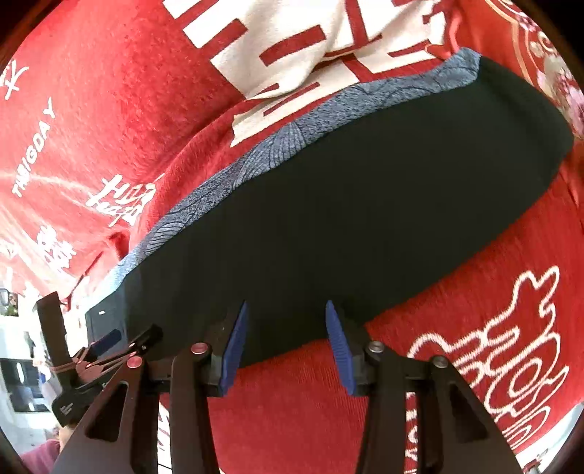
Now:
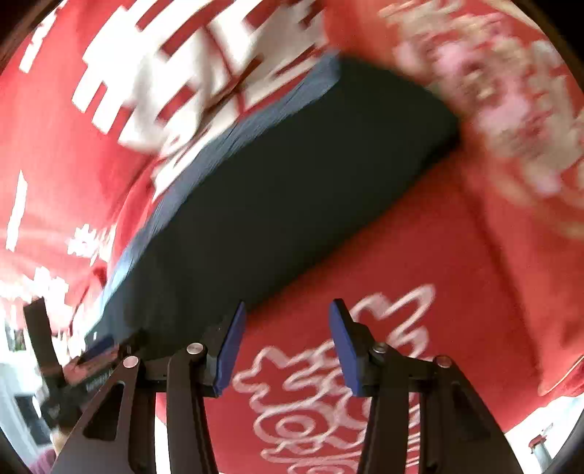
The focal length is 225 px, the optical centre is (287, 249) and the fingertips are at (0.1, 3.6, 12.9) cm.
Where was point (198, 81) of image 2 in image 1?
[327, 29]
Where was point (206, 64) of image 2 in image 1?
[341, 15]
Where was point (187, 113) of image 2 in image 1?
[299, 59]
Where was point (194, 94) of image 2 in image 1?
[318, 41]
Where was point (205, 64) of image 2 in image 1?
[339, 16]
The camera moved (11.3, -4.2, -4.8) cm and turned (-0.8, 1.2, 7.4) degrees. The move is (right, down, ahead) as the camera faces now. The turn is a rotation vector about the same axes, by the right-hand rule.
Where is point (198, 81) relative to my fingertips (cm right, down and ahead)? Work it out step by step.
Match in image 1: (327, 29)
Lens distortion: too large to triangulate
Estimated depth: about 19.3 cm
Right of the camera: about -10.4 cm
Down from the camera: about -19.7 cm
From the fingertips = (right, down, depth) - fingertips = (-10.4, -19.7, 19.3) - (0.1, 3.6, 12.9) = (-10.5, -23.3, 6.4) cm
Between the fingers? no
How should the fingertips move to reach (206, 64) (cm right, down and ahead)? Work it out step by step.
Match in image 1: (341, 15)
Lens distortion: too large to triangulate
Estimated depth: about 17.8 cm
Right of the camera: about -9.1 cm
Down from the camera: about -20.9 cm
From the fingertips = (right, down, depth) - fingertips = (-9.1, -20.9, 17.8) - (0.1, 3.6, 12.9) = (-9.2, -24.5, 4.9) cm
Between the fingers? no
